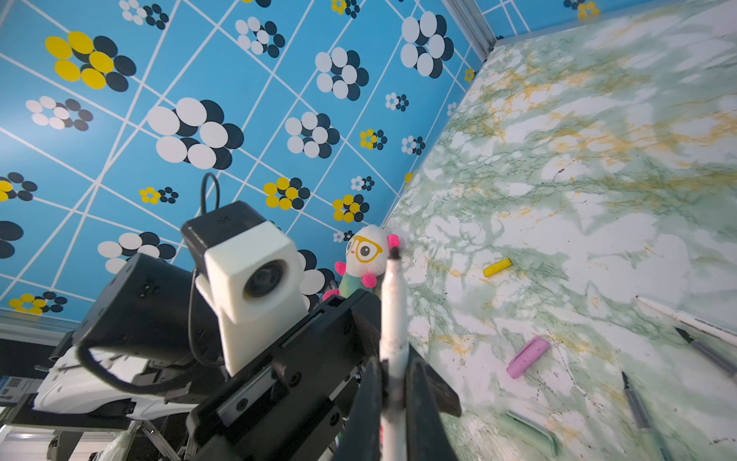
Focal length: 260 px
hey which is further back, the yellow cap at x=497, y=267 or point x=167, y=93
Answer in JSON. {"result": "point x=167, y=93"}
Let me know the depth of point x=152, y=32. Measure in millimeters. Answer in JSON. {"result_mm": 412}
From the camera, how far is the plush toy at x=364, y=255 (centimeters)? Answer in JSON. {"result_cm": 52.5}
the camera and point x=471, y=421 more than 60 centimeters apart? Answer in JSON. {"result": false}
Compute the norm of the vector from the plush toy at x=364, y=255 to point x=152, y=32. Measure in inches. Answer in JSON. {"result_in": 19.5}
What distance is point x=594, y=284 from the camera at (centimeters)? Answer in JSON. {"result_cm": 28.8}
